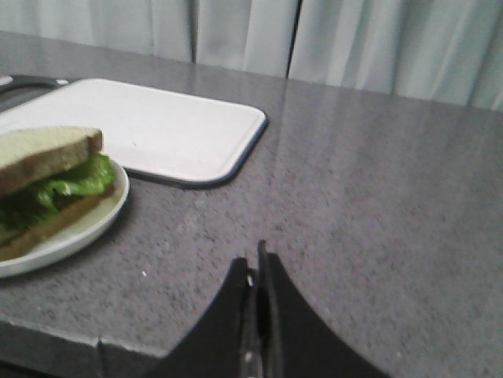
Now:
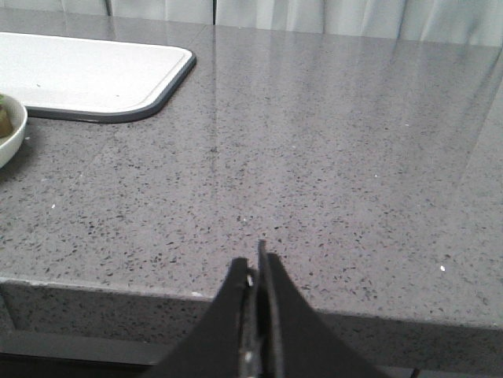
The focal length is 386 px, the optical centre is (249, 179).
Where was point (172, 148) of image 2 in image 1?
[242, 222]
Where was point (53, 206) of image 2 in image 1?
[144, 274]
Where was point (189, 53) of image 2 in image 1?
[263, 116]
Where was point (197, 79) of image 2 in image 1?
[267, 144]
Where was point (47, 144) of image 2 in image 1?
[140, 207]
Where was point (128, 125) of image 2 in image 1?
[206, 192]
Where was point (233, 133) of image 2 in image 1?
[296, 210]
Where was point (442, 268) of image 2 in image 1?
out of view
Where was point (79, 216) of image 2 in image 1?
[164, 287]
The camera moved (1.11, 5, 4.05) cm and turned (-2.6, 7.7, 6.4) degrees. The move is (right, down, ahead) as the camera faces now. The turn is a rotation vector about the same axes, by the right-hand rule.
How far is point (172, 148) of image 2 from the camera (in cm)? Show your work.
Match in image 1: (242, 222)
Lens distortion: small
Corrected for the turn = (242, 222) rotated by (2.6, -7.7, -6.4) degrees = (194, 208)
Shift in y = 208 - 148 = 60 px
Pixels from centre = 208 - 179 = 29 px
Depth = (focal length * move down - pixels from centre * move ahead) / shift = (386 * 5 - 29 * 4.05) / 60 = (1930 - 117.45) / 60 = 1812.55 / 60 = 30.2 cm
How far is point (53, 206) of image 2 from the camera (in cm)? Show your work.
Match in image 1: (144, 274)
Lens distortion: small
Corrected for the turn = (144, 274) rotated by (2.6, -7.7, -6.4) degrees = (98, 274)
Shift in y = 274 - 206 = 68 px
Pixels from centre = 274 - 179 = 95 px
Depth = (focal length * move down - pixels from centre * move ahead) / shift = (386 * 5 - 95 * 4.05) / 68 = (1930 - 384.75) / 68 = 1545.25 / 68 = 22.7 cm
